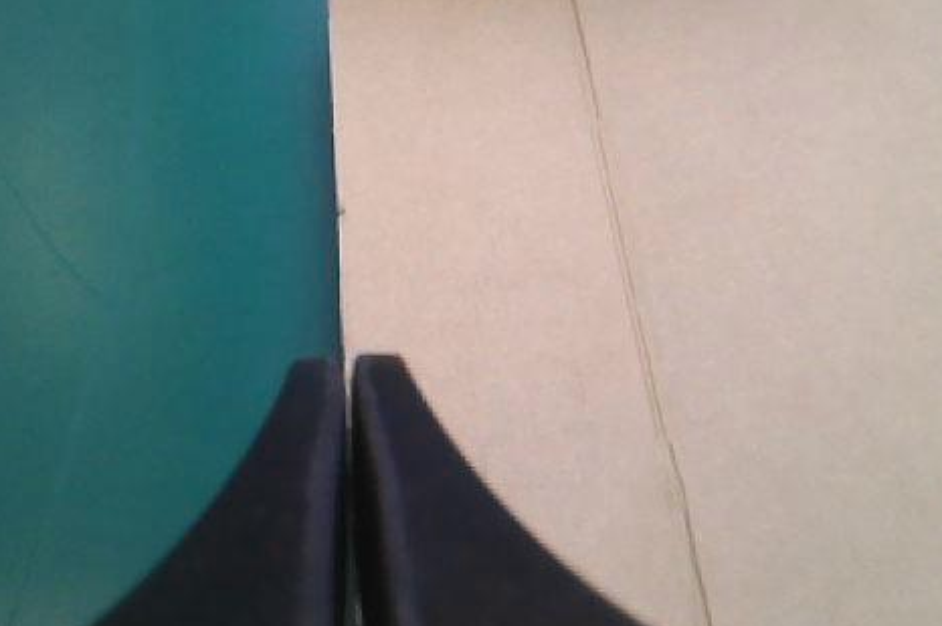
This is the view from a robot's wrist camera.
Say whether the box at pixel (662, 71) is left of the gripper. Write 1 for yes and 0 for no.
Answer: 0
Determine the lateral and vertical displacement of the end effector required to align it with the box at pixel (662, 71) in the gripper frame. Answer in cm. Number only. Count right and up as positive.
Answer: (12.5, -2.9)
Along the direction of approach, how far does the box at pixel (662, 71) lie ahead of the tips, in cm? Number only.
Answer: 27.1
